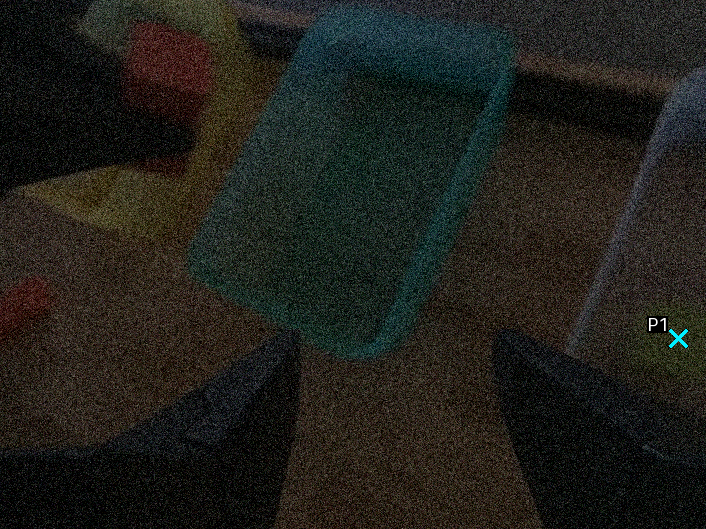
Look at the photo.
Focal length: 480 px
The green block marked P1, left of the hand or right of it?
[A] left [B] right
B
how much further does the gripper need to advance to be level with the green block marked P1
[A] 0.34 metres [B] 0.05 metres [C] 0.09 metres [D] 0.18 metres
C
